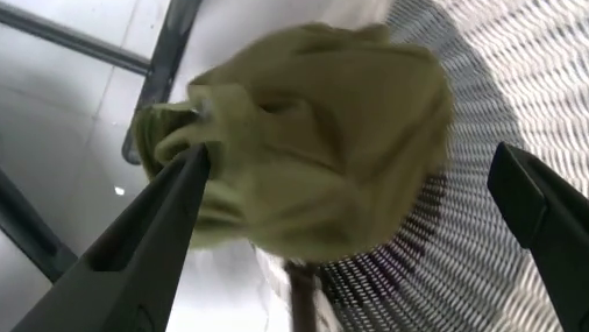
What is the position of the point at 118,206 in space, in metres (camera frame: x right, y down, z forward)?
(-0.268, 0.062, 0.593)

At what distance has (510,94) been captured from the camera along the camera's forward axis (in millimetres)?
375

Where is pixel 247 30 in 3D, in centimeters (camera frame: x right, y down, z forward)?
(-7.4, -21.4, 60.1)

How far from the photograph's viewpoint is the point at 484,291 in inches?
18.72

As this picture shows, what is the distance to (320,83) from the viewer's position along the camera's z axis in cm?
14.6

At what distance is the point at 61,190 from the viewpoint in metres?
0.568

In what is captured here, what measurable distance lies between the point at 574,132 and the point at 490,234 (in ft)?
0.644

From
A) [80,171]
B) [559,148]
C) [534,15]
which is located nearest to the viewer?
[534,15]

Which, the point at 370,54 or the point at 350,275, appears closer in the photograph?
the point at 370,54

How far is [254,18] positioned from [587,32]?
0.460 meters

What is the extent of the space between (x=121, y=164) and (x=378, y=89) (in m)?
0.522

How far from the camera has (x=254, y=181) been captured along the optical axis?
146 mm

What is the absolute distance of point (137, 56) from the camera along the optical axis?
56.2cm

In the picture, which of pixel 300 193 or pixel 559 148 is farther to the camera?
pixel 559 148

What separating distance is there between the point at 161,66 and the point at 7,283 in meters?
0.331

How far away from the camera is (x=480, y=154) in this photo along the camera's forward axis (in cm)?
47.9

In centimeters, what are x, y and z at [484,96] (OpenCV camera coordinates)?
(21.3, -7.8, 40.7)

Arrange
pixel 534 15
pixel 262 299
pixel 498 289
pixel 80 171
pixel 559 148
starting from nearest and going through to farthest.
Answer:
1. pixel 534 15
2. pixel 559 148
3. pixel 498 289
4. pixel 80 171
5. pixel 262 299

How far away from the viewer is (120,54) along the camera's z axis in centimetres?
55.4

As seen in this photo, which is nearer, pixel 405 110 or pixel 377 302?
pixel 405 110

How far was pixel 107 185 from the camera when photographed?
0.583 m

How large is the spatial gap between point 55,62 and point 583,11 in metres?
0.603

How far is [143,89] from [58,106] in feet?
0.372
